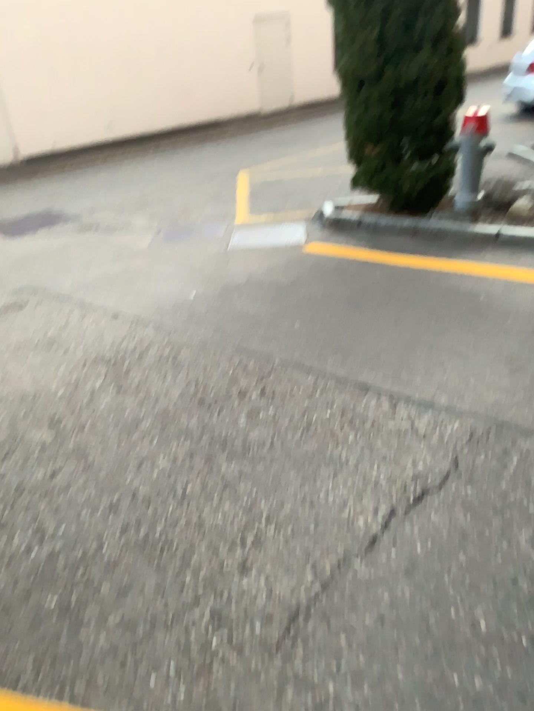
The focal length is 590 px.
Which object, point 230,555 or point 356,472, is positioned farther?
point 356,472

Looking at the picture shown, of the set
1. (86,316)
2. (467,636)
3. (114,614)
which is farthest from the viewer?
(86,316)

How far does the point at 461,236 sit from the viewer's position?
484 cm

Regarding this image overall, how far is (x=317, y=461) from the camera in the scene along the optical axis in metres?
2.44

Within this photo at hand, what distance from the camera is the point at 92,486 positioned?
8.12ft

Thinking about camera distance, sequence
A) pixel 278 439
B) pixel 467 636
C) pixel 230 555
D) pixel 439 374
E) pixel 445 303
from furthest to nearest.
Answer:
pixel 445 303 → pixel 439 374 → pixel 278 439 → pixel 230 555 → pixel 467 636

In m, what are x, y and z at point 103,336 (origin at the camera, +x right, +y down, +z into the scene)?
(-1.09, -0.08, 3.94)

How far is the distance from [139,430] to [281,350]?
1.01m

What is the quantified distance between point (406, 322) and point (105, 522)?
214 centimetres

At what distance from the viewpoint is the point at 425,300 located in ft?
12.6

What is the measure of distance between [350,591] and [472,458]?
0.80 meters

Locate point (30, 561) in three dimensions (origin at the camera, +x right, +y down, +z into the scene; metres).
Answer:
(-0.85, 0.77, 2.13)

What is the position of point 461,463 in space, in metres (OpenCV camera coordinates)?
(0.76, 0.45, 2.29)

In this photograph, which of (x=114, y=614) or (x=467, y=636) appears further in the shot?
(x=114, y=614)

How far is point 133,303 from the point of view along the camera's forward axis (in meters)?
4.46

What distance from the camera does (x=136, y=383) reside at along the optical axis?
325cm

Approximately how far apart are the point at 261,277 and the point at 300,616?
3.16 m

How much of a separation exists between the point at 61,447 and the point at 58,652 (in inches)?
45.1

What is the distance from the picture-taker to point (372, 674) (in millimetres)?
1585

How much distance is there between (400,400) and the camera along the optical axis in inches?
109

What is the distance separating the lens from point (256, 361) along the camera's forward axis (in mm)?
3330

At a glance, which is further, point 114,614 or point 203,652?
point 114,614

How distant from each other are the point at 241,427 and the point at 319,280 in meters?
1.98
